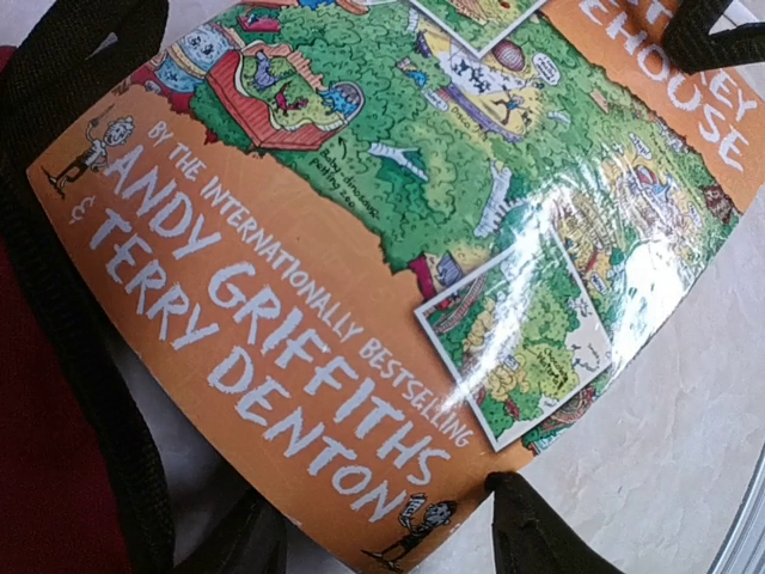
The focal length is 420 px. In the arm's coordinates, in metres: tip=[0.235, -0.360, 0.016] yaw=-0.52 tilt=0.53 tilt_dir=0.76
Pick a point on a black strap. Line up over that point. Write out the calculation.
Black strap: pixel (697, 50)
Spot straight below the gripper: (388, 496)
Error right in the picture: about 0.092 m
Error up in the picture: about 0.119 m
Picture right, in the arm's axes = (cos(yaw), sin(yaw)) = (cos(-0.52), sin(-0.52)) = (0.868, -0.497)
Picture up, in the arm's axes = (-sin(yaw), cos(yaw)) = (0.497, 0.868)
Move = error right * picture right + error up * picture up = 0.092 * (0.868, -0.497) + 0.119 * (0.497, 0.868) = (0.139, 0.058) m
New position = tip + move = (0.235, -0.360) + (0.139, 0.058) = (0.374, -0.302) m
Distance to move = sqrt(0.139^2 + 0.058^2) = 0.151 m
Already lined up (within 0.02 m)? 0.151 >= 0.02, so no
